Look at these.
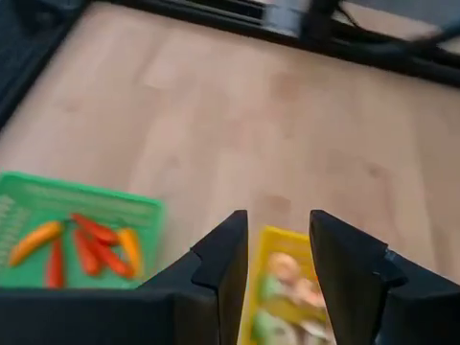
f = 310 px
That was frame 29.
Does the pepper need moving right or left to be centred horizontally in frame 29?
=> Right.
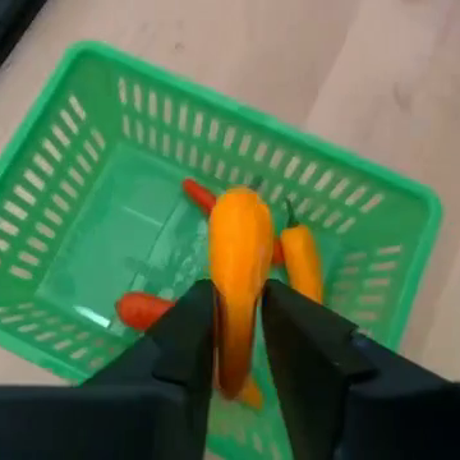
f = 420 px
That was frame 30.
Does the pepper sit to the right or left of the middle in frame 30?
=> Right.
